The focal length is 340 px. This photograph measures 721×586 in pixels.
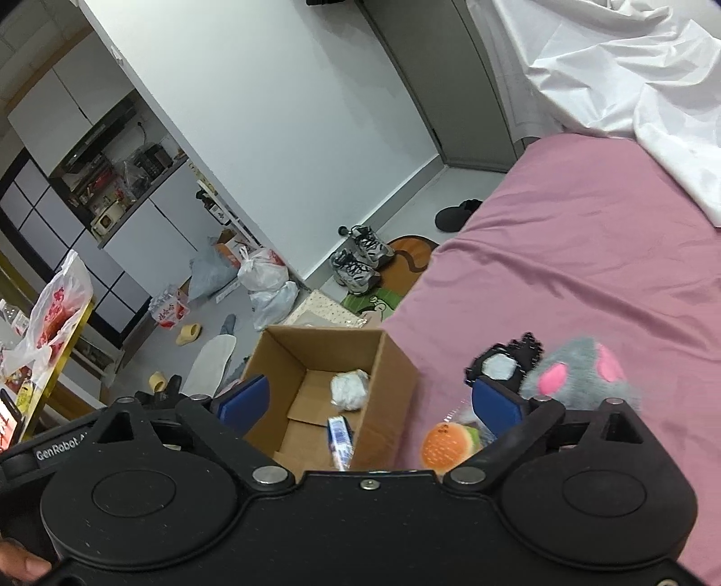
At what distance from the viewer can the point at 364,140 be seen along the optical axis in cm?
126.9

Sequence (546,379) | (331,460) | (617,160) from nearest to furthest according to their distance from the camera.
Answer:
(546,379), (331,460), (617,160)

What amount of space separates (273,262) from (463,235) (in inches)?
39.17

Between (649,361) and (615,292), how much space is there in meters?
0.081

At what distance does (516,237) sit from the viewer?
0.388m

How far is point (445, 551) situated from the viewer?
3.9 cm

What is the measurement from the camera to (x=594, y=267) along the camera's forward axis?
301mm

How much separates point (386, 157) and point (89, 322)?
2.569 metres

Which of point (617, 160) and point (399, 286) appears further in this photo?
point (399, 286)

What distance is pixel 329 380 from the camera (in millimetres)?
383

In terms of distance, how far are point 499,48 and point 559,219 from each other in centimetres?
44.8

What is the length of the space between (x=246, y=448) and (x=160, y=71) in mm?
1223

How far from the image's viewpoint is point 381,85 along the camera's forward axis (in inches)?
47.72

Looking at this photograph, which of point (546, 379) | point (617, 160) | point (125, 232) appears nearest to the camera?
point (546, 379)

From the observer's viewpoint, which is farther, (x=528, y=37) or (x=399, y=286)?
(x=399, y=286)

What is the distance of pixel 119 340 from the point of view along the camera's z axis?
2.255 meters

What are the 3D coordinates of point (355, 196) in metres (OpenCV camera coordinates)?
(-0.061, -0.417, 1.340)

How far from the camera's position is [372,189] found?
4.501ft

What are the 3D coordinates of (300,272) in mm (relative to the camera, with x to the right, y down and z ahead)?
(-276, -101, 1319)

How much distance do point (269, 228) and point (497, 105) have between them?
0.968 m

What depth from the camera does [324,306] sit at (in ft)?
4.001

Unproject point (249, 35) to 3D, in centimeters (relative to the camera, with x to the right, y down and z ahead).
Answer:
(-42.5, -92.5, 85.6)

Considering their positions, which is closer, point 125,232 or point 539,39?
point 539,39
